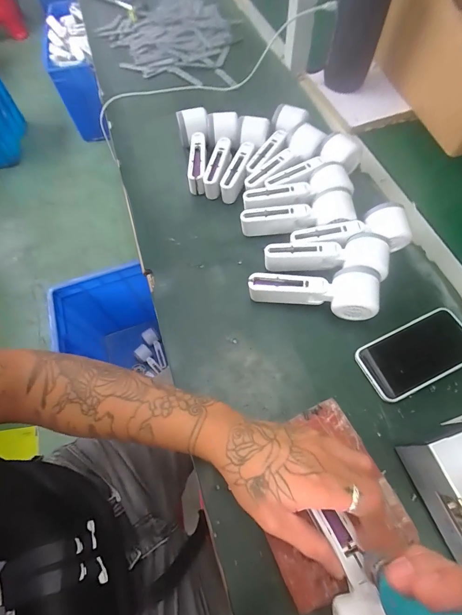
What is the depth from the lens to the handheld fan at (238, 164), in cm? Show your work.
Edges: (258, 117), (228, 204)
Real size parallel to the image plane ≈ 15.7 cm
Apparent size = √((258 - 228)² + (204 - 117)²) = 92 px
Focal length ≈ 310 px
Distance from the camera = focal length · real size / apparent size = 310 · 15.7 / 92 = 52.9 cm
